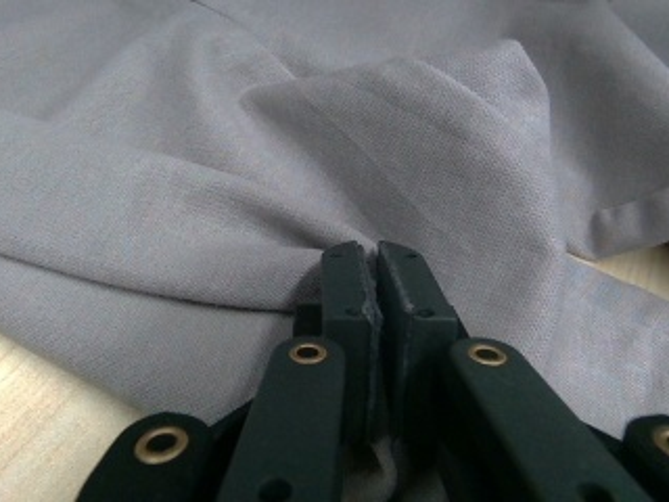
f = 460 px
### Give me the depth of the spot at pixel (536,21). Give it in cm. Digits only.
19.2

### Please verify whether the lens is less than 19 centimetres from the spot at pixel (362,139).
yep

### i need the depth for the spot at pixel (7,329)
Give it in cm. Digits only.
8.6

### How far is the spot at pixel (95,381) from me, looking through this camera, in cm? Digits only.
8.4

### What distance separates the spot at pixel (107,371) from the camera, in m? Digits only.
0.086

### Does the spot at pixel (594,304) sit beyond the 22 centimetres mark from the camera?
nope

